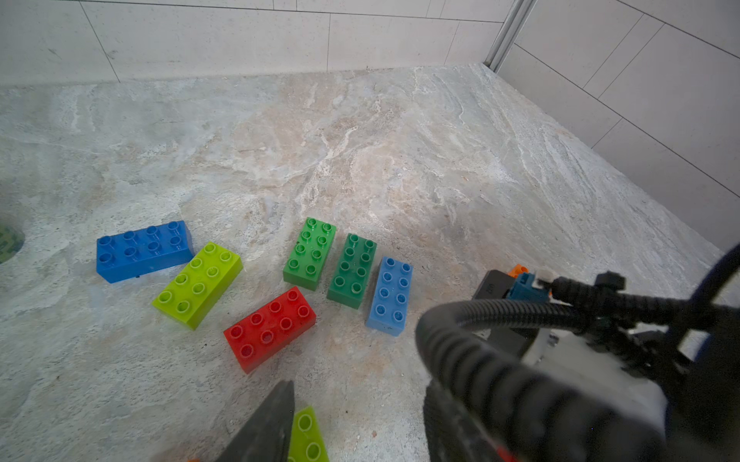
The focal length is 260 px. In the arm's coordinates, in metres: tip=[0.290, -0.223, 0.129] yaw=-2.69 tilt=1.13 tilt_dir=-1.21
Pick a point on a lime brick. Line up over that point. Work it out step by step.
Lime brick: at (307, 436)
Spot straight below the gripper: (330, 419)
Offset right in the picture: about -0.015 m
Offset up in the picture: about -0.010 m
Picture right, in the arm's axes = (cos(yaw), sin(yaw)) = (cos(-2.69), sin(-2.69)) = (-0.900, -0.436)
Picture up, in the arm's axes = (-sin(yaw), cos(yaw)) = (0.436, -0.900)
Move = offset right * picture right + offset up * picture up = -0.015 * (-0.900, -0.436) + (-0.010) * (0.436, -0.900) = (0.009, 0.016) m
Goal = tip + move = (0.290, -0.223) + (0.009, 0.016) = (0.299, -0.207) m
Length of the move = sqrt(0.009^2 + 0.016^2) = 0.018 m
Lined up before the move (within 0.02 m)? 0.018 < 0.02, so yes
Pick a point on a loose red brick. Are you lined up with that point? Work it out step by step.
Loose red brick: at (268, 328)
Spot straight below the gripper: (330, 419)
Offset right in the picture: about -0.052 m
Offset up in the picture: about 0.053 m
Picture right, in the arm's axes = (cos(yaw), sin(yaw)) = (cos(-2.69), sin(-2.69)) = (-0.900, -0.436)
Picture up, in the arm's axes = (-sin(yaw), cos(yaw)) = (0.436, -0.900)
Move = offset right * picture right + offset up * picture up = -0.052 * (-0.900, -0.436) + 0.053 * (0.436, -0.900) = (0.070, -0.025) m
Goal = tip + move = (0.290, -0.223) + (0.070, -0.025) = (0.360, -0.248) m
Length of the move = sqrt(0.070^2 + (-0.025)^2) = 0.074 m
Lined up (within 0.02 m)? 0.074 >= 0.02, so no
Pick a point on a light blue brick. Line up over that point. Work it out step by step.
Light blue brick: at (389, 295)
Spot straight below the gripper: (330, 419)
Offset right in the picture: about 0.046 m
Offset up in the picture: about 0.086 m
Picture right, in the arm's axes = (cos(yaw), sin(yaw)) = (cos(-2.69), sin(-2.69)) = (-0.900, -0.436)
Picture up, in the arm's axes = (-sin(yaw), cos(yaw)) = (0.436, -0.900)
Move = offset right * picture right + offset up * picture up = 0.046 * (-0.900, -0.436) + 0.086 * (0.436, -0.900) = (-0.004, -0.097) m
Goal = tip + move = (0.290, -0.223) + (-0.004, -0.097) = (0.286, -0.320) m
Length of the move = sqrt((-0.004)^2 + (-0.097)^2) = 0.097 m
Lined up before the move (within 0.02 m)? 0.097 >= 0.02, so no
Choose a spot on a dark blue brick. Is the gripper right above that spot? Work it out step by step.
Dark blue brick: at (141, 250)
Spot straight below the gripper: (330, 419)
Offset right in the picture: about -0.163 m
Offset up in the picture: about 0.107 m
Picture right, in the arm's axes = (cos(yaw), sin(yaw)) = (cos(-2.69), sin(-2.69)) = (-0.900, -0.436)
Picture up, in the arm's axes = (-sin(yaw), cos(yaw)) = (0.436, -0.900)
Move = offset right * picture right + offset up * picture up = -0.163 * (-0.900, -0.436) + 0.107 * (0.436, -0.900) = (0.193, -0.025) m
Goal = tip + move = (0.290, -0.223) + (0.193, -0.025) = (0.483, -0.248) m
Length of the move = sqrt(0.193^2 + (-0.025)^2) = 0.195 m
Lined up (within 0.02 m)? 0.195 >= 0.02, so no
